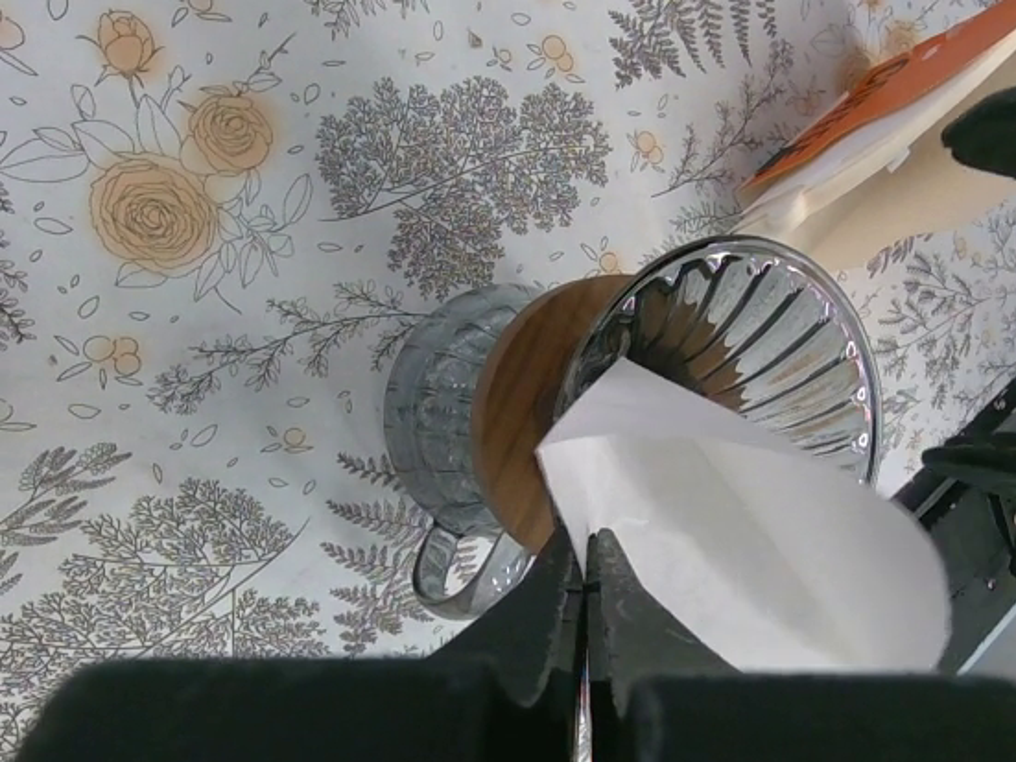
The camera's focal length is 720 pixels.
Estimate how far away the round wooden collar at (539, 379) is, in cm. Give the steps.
Real size ≈ 7.5 cm
Opposite edges: (496, 517), (569, 285)
Size in pixels = sqrt((569 - 496)^2 + (517 - 285)^2) = 243 px
Depth = focal length * real size / size in pixels = 720 * 7.5 / 243 = 22.2 cm
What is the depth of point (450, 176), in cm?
30.3
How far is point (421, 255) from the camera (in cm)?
30.1
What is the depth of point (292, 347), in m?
0.282
